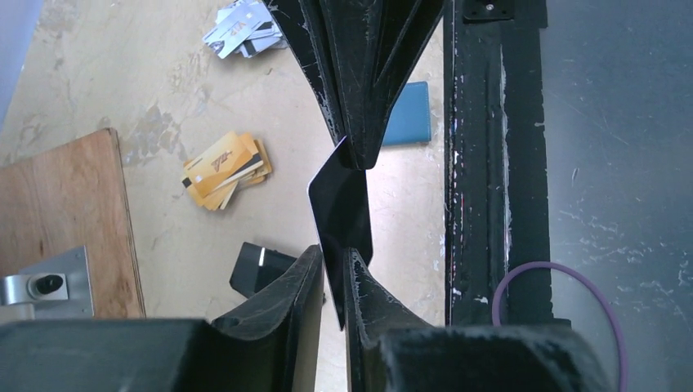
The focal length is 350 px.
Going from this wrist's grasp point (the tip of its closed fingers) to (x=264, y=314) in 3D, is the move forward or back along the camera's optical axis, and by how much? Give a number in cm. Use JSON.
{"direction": "back", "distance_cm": 6.8}

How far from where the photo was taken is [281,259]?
1.376 ft

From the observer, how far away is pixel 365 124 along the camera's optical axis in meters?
0.136

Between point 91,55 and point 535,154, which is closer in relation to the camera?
point 535,154

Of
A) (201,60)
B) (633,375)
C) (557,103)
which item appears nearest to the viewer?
(633,375)

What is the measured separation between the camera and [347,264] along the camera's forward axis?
0.400ft

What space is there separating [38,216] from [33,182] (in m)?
0.057

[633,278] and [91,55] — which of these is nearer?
[633,278]

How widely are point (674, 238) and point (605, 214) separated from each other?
7.2 centimetres

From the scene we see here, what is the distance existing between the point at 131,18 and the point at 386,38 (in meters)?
0.653

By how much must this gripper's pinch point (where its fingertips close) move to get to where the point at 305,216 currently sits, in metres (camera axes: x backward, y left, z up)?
(-0.313, 0.053, 0.001)

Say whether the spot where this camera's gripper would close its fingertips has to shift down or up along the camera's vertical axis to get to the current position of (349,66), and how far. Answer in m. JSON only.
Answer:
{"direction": "up", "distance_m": 0.068}

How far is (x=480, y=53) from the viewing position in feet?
1.576

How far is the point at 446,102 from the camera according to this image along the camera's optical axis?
0.475 m

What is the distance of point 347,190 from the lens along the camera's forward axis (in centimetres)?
14.6

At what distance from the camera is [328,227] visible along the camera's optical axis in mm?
135

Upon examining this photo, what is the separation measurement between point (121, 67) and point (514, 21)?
60.7cm

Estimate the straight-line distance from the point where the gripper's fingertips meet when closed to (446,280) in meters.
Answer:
0.304

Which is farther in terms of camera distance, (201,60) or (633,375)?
(201,60)

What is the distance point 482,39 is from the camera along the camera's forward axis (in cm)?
48.4

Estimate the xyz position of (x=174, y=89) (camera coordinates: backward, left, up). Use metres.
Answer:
(-0.540, 0.275, 0.170)

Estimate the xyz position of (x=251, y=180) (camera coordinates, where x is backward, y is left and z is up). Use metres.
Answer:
(-0.469, 0.135, 0.025)

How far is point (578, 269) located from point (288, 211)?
353 millimetres

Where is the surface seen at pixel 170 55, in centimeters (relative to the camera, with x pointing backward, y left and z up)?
(-55.9, 29.2, 23.1)

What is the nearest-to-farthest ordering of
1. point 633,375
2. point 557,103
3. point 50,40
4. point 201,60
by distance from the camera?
point 633,375, point 557,103, point 201,60, point 50,40

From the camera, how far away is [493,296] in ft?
1.321

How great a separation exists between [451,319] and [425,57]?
0.353 m
